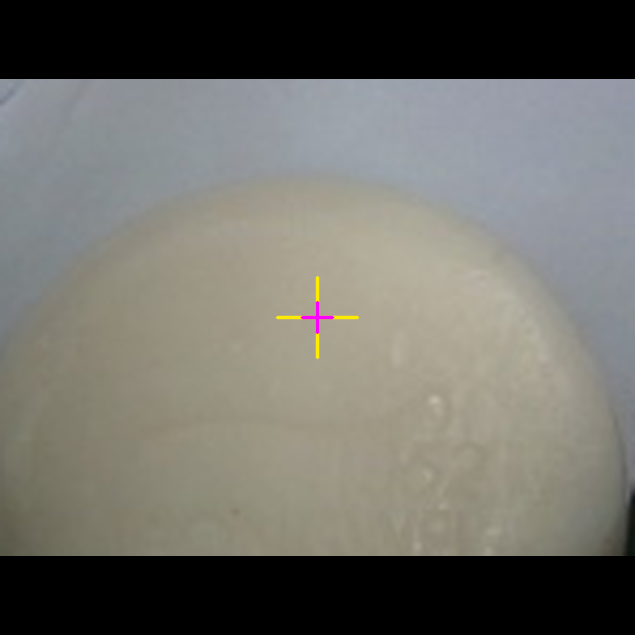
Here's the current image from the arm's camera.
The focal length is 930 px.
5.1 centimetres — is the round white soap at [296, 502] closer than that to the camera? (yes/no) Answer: No
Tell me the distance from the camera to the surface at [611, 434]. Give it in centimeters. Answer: ~8.5 centimetres
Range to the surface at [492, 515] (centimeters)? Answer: ~8.6 centimetres
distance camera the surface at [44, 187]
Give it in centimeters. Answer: ~12.1 centimetres
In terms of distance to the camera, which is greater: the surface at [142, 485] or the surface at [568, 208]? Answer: The surface at [568, 208]
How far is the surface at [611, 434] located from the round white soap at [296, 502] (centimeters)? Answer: ~2.8 centimetres
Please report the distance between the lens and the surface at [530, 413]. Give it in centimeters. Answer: ~8.8 centimetres
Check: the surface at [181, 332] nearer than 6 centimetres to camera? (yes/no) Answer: No
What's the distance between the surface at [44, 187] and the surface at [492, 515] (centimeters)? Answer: ~7.2 centimetres
